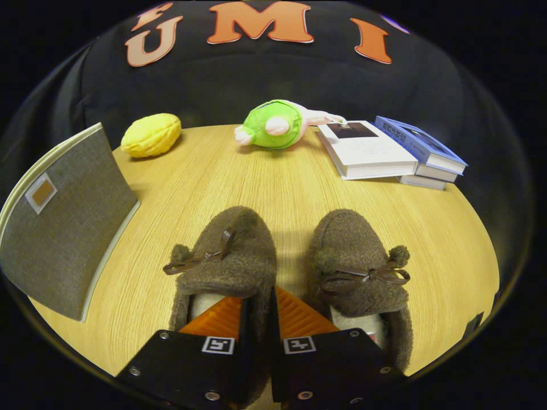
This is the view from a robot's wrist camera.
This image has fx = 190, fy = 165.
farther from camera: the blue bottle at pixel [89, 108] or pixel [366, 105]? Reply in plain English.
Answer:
I don't see a blue bottle.
